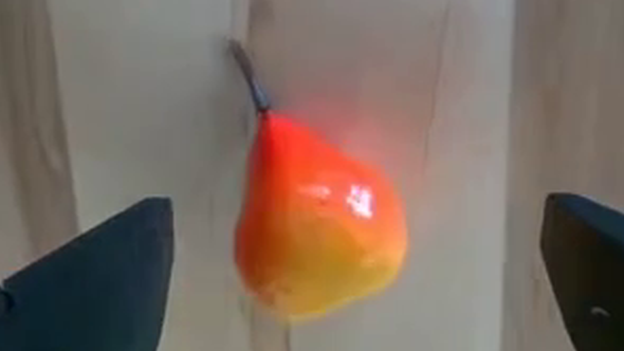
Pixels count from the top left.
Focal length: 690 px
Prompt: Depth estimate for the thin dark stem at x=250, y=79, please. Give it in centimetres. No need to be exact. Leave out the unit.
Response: 13

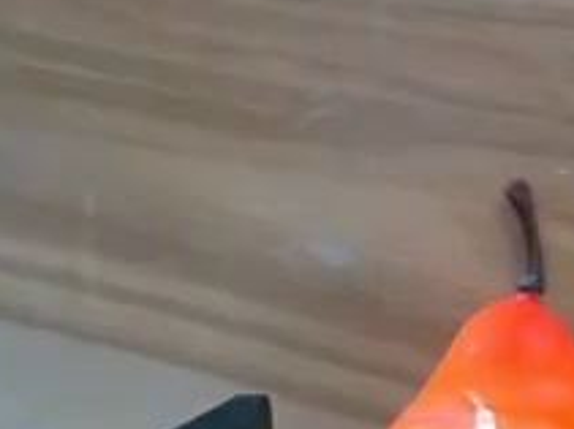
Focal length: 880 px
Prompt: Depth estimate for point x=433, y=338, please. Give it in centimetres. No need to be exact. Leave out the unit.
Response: 12

